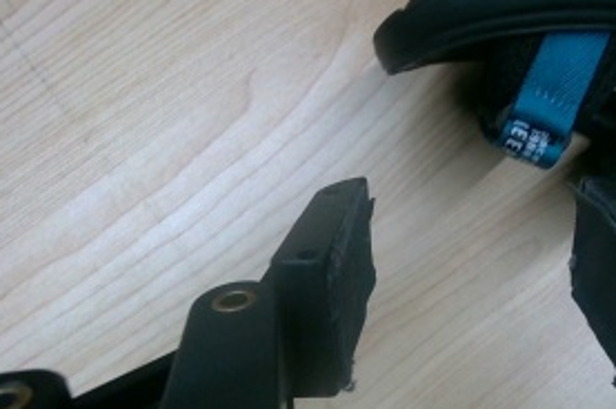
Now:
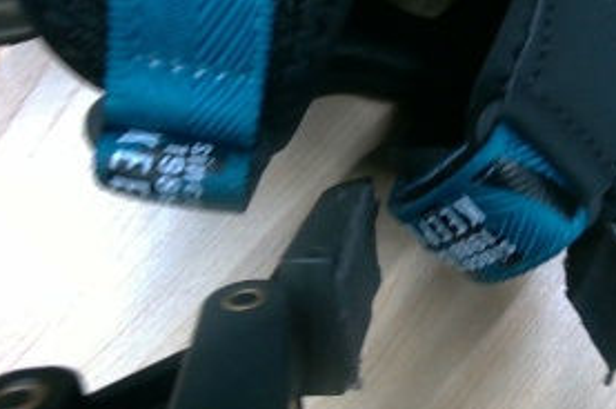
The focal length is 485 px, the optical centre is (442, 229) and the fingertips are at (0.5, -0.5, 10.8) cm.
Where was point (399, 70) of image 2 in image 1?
[607, 128]
